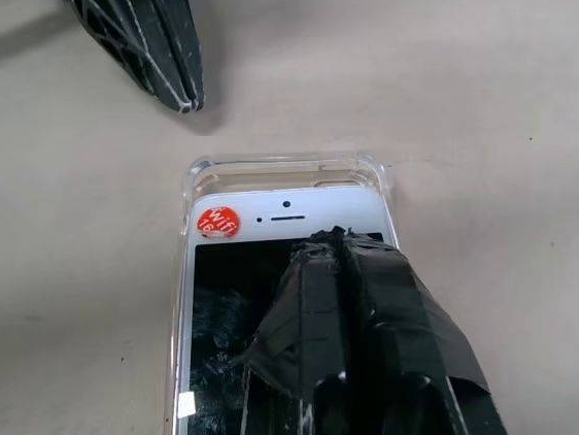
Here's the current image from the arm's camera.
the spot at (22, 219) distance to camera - 108 millimetres
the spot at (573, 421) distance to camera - 86 millimetres
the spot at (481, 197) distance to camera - 111 millimetres
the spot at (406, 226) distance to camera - 108 millimetres
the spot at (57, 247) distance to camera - 105 millimetres
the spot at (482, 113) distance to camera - 123 millimetres
